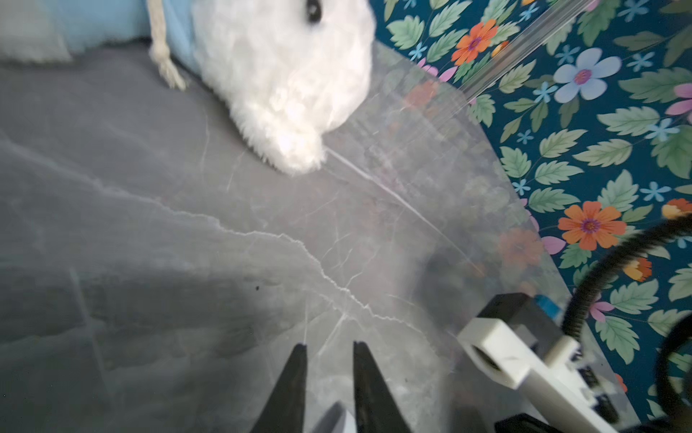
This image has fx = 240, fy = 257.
How far do I need to slide sideways to line up with the white teddy bear? [cm] For the white teddy bear: 2.9 centimetres left.
Please estimate how far the white teddy bear lies ahead of the gripper tips along its pointing axis. [cm] Approx. 9.0 centimetres.
